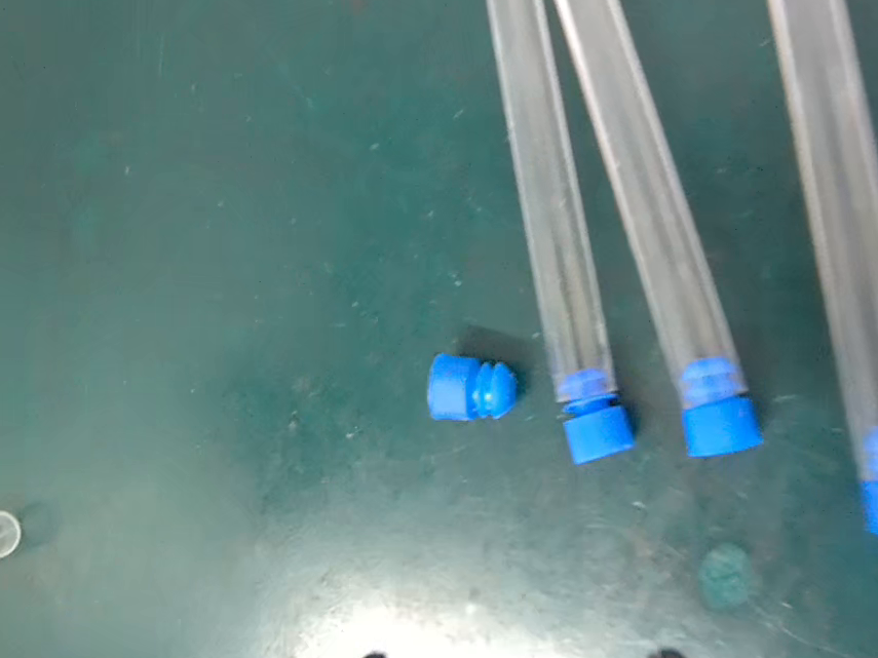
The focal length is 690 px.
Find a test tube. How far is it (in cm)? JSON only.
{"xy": [871, 325], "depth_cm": 15.8}
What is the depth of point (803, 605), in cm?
16.1
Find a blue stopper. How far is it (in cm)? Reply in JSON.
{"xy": [474, 389], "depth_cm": 18.1}
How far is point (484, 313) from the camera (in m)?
0.19
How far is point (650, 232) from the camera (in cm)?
17.7
